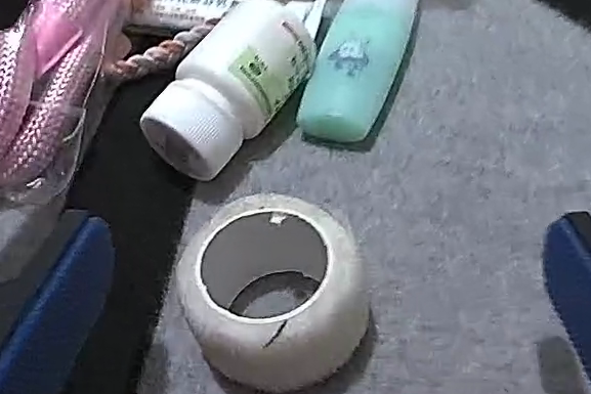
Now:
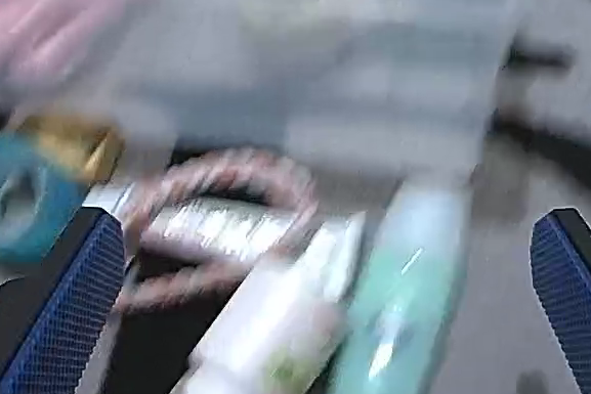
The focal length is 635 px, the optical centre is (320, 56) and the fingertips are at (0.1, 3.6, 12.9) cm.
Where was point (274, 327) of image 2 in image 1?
[247, 33]
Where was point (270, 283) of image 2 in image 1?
[245, 7]
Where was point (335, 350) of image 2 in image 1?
[303, 77]
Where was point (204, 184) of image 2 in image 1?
out of view
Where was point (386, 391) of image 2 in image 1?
[348, 103]
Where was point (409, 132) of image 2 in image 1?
out of view
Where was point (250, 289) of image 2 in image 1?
[227, 14]
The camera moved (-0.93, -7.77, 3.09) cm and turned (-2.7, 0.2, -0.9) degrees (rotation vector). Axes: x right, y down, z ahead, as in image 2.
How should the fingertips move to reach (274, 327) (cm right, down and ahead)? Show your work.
Match in image 1: (247, 33)
Lens distortion: noticeable, but triangulation still works here
Without the rotation = (247, 33) rotated by (2.7, -0.2, 0.9) degrees = (245, 2)
Shift in y = 2 - 327 = -325 px
Pixels from centre = 2 - 56 = -54 px
Depth = (focal length * move down - pixels from centre * move ahead) / shift = (635 * (-7.77) - (-54) * 3.09) / (-325) = (-4933.95 - (-166.86)) / (-325) = -4767.09 / (-325) = 14.7 cm
Right of the camera ≈ -1.1 cm
Down from the camera ≈ 6.7 cm
From the fingertips = (right, down, depth) - fingertips = (-1.1, 6.7, 14.7) - (0.1, 3.6, 12.9) = (-1.2, 3.1, 1.8) cm
Between the fingers? no
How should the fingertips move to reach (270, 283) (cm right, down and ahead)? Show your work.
Match in image 1: (245, 7)
Lens distortion: small
Without the rotation = (245, 7) rotated by (2.7, -0.2, 0.9) degrees = (243, -24)
Shift in y = -24 - 283 = -307 px
Pixels from centre = -24 - 56 = -80 px
Depth = (focal length * move down - pixels from centre * move ahead) / shift = (635 * (-7.77) - (-80) * 3.09) / (-307) = (-4933.95 - (-247.2)) / (-307) = -4686.75 / (-307) = 15.3 cm
Right of the camera ≈ -1.3 cm
Down from the camera ≈ 5.7 cm
From the fingertips = (right, down, depth) - fingertips = (-1.3, 5.7, 15.3) - (0.1, 3.6, 12.9) = (-1.4, 2.1, 2.4) cm
Between the fingers? no
